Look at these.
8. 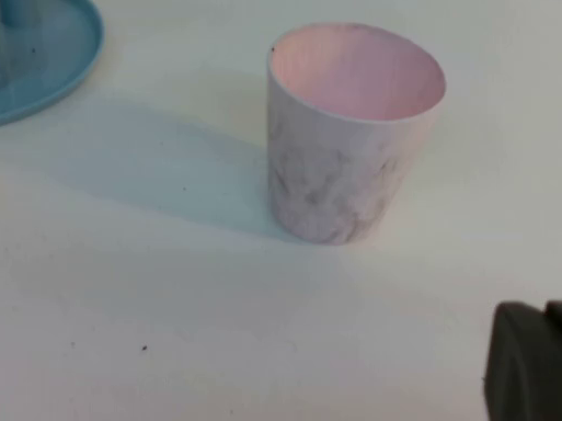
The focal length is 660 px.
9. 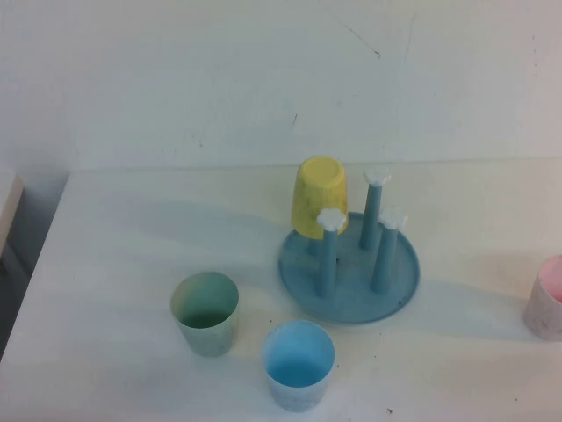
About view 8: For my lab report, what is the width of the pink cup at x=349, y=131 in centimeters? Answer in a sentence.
The pink cup at x=349, y=131 is roughly 6.6cm across.

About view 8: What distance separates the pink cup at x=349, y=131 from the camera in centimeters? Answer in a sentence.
Relative to the camera, the pink cup at x=349, y=131 sits at a depth of 25.3cm.

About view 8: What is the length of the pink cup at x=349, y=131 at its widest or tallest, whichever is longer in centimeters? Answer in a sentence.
The overall length of the pink cup at x=349, y=131 works out to 10.0cm.

